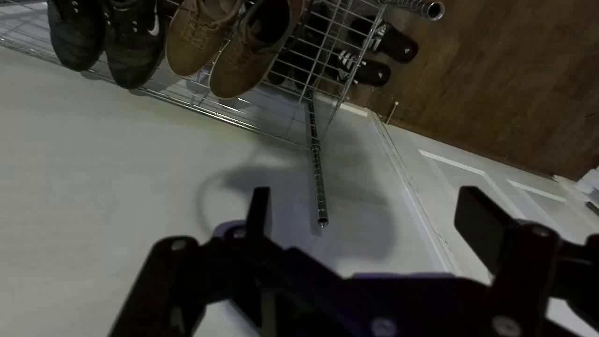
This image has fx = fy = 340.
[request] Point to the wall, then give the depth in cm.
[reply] [117, 177], 57 centimetres
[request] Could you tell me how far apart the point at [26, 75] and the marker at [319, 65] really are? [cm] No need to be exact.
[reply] I don't see any marker in this image.
